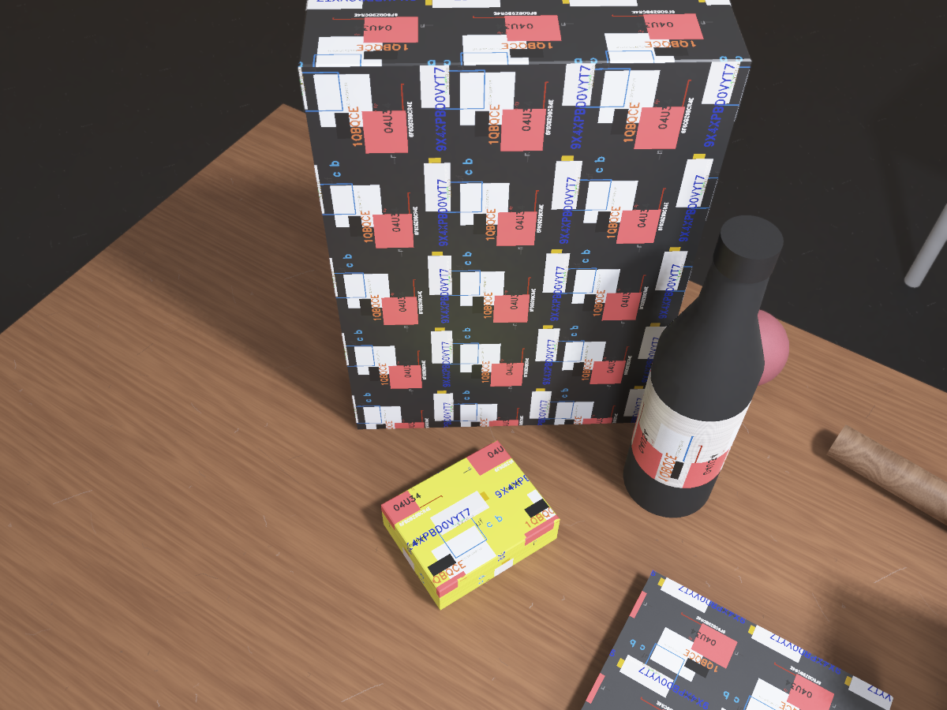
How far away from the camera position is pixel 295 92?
1.971 m

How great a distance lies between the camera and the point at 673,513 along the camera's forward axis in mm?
603

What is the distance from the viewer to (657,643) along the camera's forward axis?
54.0 cm

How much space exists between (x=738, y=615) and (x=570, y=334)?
19.7 centimetres

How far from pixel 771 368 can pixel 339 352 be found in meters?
0.312

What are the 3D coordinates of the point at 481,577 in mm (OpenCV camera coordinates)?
(5, 137, 567)

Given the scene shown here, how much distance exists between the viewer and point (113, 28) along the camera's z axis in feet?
6.921

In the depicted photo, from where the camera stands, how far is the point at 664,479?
0.573 metres

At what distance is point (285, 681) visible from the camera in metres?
0.539

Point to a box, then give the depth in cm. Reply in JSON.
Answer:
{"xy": [469, 523], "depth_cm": 57.2}

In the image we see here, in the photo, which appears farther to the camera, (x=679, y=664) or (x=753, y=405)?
(x=753, y=405)

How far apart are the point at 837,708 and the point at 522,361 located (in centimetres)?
27.1

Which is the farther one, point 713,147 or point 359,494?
point 359,494

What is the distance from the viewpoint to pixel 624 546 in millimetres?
595

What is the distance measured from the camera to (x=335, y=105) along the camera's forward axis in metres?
0.429

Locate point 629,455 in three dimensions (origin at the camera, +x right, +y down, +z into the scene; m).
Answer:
(0.102, 0.066, 0.603)

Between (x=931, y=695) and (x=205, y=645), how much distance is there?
0.431m

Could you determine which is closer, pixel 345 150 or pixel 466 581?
pixel 345 150
